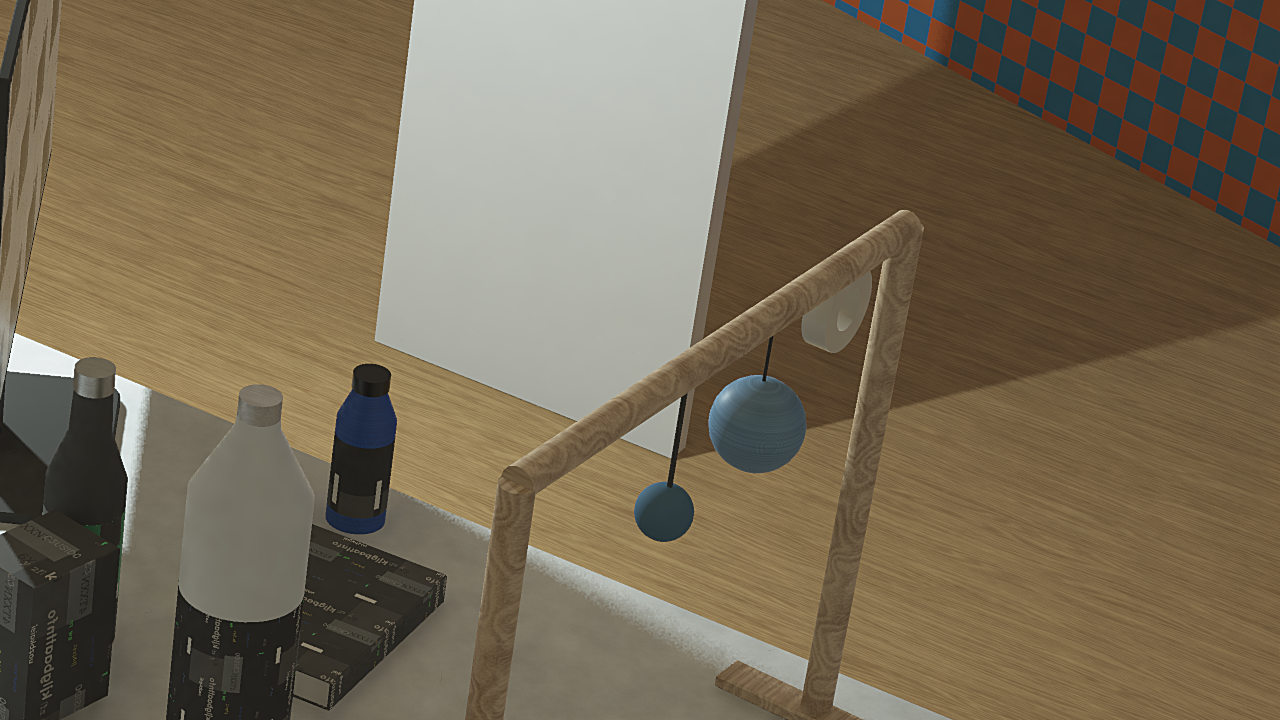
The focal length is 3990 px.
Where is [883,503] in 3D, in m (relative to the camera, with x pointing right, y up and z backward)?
(0.286, -0.169, -4.690)

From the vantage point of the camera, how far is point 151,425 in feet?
10.693

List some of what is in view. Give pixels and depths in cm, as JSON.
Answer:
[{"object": "ball", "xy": [664, 512], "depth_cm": 261.8}]

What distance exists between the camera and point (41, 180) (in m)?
3.247

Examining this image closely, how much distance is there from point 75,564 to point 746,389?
0.509 meters

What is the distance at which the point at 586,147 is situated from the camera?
4.594 meters

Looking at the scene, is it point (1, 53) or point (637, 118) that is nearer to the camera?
point (637, 118)

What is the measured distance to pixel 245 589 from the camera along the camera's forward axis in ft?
8.981

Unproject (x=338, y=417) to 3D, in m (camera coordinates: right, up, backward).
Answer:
(-0.236, -0.045, -3.124)

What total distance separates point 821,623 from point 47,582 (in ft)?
1.886

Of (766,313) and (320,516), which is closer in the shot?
(766,313)

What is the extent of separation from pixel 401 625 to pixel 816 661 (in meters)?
0.317

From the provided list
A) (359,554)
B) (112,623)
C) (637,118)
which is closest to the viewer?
(112,623)

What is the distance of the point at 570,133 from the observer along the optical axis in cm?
459.8

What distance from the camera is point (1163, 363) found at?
508.5 cm

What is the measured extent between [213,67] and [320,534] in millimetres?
2437

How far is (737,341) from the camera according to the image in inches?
102.85

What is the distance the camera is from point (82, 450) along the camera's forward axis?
9.468 feet
